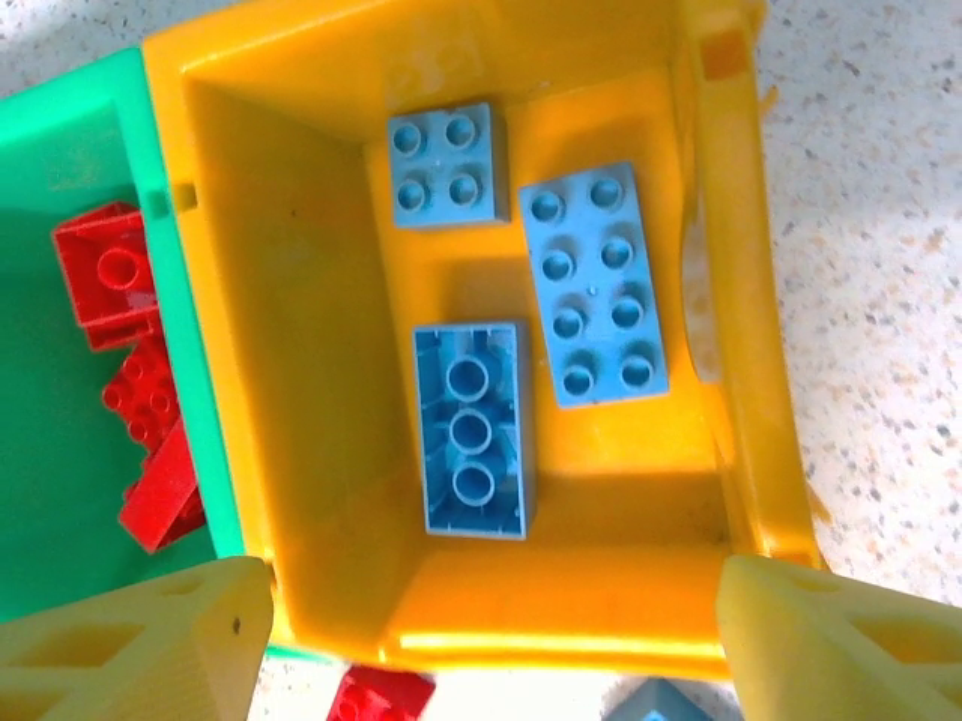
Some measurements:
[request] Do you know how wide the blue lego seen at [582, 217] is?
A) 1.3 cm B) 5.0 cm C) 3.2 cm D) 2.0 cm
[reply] C)
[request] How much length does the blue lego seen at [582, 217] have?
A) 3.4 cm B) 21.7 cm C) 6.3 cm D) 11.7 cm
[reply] C)
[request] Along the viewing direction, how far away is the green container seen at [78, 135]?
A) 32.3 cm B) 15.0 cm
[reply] B)
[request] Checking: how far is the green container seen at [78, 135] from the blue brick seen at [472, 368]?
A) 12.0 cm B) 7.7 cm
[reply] A)
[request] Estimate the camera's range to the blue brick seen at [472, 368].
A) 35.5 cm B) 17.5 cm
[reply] B)
